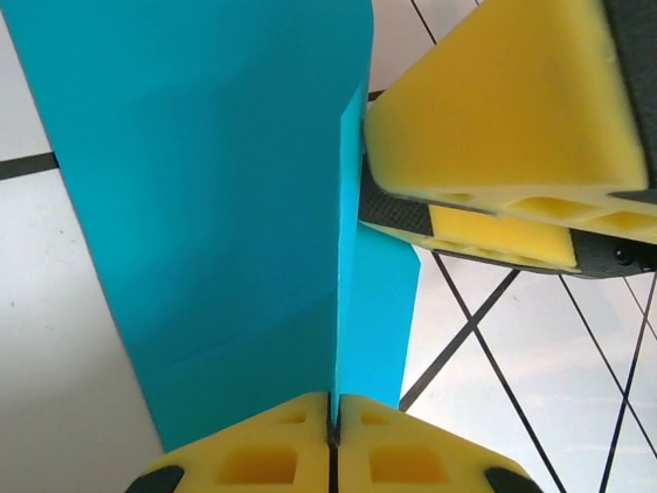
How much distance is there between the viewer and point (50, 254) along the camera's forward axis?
3.69 inches

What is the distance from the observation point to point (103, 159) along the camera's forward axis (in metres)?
0.109

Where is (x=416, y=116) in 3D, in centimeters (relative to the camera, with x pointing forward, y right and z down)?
(7.3, 1.4, -2.1)

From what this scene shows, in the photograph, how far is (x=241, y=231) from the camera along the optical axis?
0.415ft

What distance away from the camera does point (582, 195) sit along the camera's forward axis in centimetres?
6.2

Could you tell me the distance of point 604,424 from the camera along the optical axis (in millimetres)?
228

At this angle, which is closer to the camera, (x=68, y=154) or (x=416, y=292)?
(x=68, y=154)

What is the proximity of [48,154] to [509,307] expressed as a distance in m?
0.184

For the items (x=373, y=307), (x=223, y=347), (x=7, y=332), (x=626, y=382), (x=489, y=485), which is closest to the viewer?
(x=489, y=485)

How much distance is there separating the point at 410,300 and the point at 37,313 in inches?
4.32

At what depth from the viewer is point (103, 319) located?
0.096 metres

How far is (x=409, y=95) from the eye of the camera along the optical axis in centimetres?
7.4

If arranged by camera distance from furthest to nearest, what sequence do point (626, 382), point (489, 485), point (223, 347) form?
point (626, 382) > point (223, 347) > point (489, 485)

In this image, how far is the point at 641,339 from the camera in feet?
1.006

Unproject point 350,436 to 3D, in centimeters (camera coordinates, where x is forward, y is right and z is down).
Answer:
(7.3, 0.3, 3.0)

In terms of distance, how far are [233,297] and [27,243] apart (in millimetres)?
47

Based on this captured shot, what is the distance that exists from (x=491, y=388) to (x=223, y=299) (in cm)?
11.4

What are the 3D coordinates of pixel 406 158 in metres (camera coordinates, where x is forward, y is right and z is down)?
(0.076, 0.013, -0.014)

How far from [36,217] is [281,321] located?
0.060 m

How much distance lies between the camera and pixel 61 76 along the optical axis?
0.108 meters

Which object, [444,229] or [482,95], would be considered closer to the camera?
[482,95]
